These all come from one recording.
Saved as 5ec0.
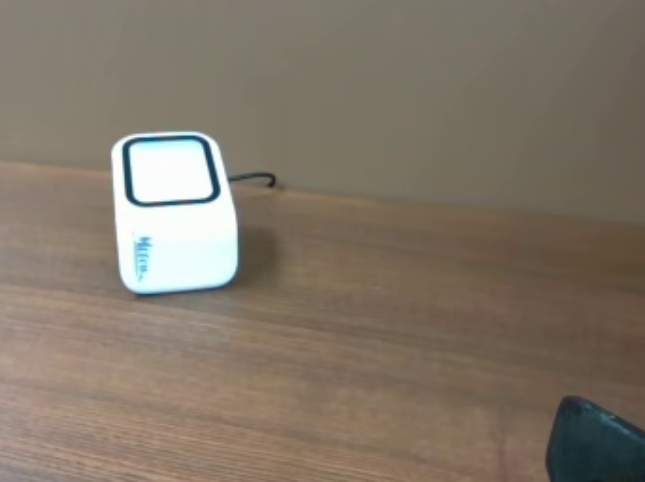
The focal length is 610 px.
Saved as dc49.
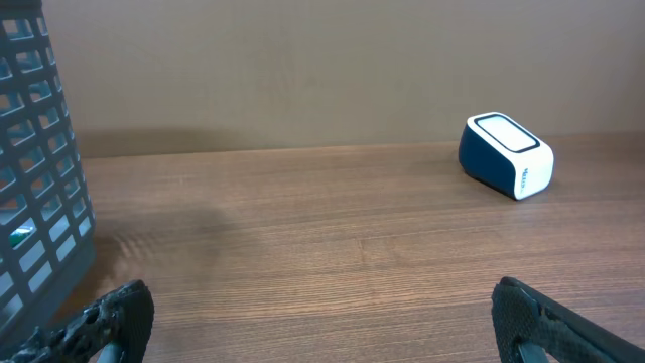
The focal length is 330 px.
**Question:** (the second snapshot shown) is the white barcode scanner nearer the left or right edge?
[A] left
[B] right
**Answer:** [B]

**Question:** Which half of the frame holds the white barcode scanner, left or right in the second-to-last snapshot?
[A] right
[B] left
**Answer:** [B]

